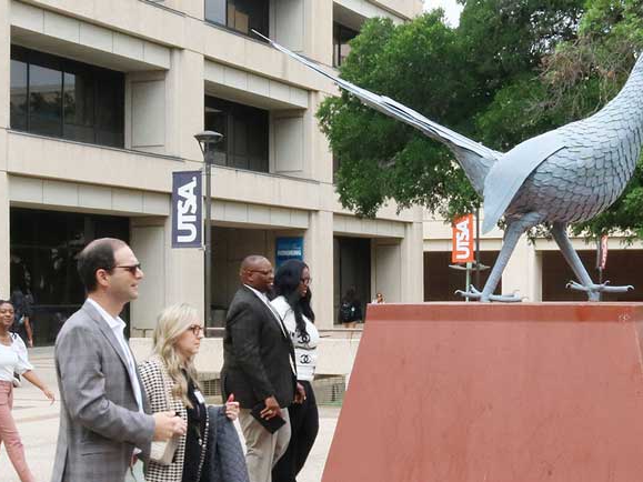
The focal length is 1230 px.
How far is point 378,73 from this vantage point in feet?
83.4

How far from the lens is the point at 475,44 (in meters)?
24.0

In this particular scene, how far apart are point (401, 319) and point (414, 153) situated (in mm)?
17158

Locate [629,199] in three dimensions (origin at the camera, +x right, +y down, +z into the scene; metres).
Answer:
(6.57, -0.89, 26.77)

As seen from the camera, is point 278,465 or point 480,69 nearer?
point 278,465

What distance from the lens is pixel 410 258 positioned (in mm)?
46893

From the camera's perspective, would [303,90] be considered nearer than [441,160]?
No

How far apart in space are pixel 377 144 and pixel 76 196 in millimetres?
7179

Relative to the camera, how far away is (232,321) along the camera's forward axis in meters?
7.75

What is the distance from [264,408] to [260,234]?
31.9m

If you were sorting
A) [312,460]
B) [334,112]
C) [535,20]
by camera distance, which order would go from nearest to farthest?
[312,460]
[535,20]
[334,112]

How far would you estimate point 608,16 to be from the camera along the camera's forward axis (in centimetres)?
1840

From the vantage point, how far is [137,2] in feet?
96.3

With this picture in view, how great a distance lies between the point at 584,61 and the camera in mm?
18682

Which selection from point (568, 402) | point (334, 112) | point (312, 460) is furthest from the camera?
point (334, 112)

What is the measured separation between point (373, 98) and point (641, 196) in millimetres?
19660

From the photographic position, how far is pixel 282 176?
3755cm

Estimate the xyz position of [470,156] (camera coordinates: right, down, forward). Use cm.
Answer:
(101, -57, 841)

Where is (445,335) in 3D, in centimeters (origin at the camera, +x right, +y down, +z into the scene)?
(77, 59, 765)

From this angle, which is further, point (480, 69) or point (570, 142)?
point (480, 69)

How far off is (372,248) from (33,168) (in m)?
22.1

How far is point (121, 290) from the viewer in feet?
15.5

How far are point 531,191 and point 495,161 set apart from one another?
0.48 m
